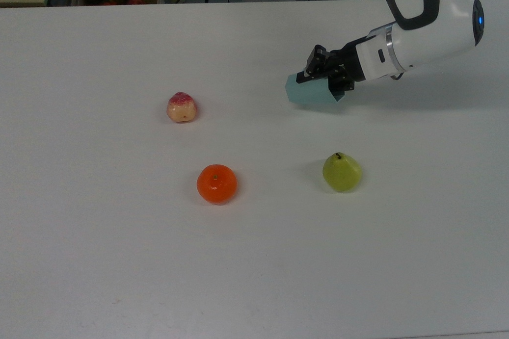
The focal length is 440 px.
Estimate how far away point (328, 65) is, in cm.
81.8
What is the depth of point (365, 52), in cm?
70.5
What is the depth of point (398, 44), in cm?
71.8
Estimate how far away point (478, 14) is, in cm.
67.0
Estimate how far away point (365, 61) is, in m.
0.711
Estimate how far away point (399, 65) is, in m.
0.739
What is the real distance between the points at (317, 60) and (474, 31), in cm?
27.3
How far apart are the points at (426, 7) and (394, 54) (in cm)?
9.1
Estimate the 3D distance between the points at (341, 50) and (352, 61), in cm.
3.4
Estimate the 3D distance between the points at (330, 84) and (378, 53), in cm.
17.8
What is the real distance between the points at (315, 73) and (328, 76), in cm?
2.8
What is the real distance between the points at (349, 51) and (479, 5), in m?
0.222
